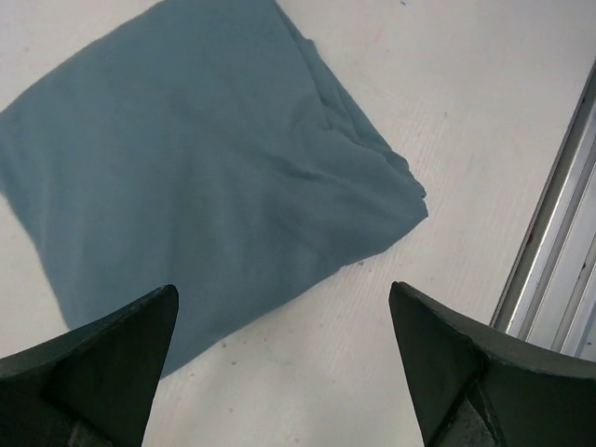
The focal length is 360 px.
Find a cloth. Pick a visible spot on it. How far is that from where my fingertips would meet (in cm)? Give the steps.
Where the fingertips would meet: at (283, 286), depth ≈ 14.8 cm
Cloth: at (196, 155), depth ≈ 25.9 cm
Ahead = object depth - fingertip depth = 25.9 - 14.8 = 11.1 cm
Right of the fingertips ≈ -6.9 cm
Down from the fingertips ≈ -7.5 cm
Straight-line distance = sqrt(ahead^2 + right^2 + down^2) = sqrt(11.1^2 + (-6.9)^2 + (-7.5)^2) = 15.1 cm
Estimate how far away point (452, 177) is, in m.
0.29
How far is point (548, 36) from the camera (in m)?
0.29
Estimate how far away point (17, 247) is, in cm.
27.4
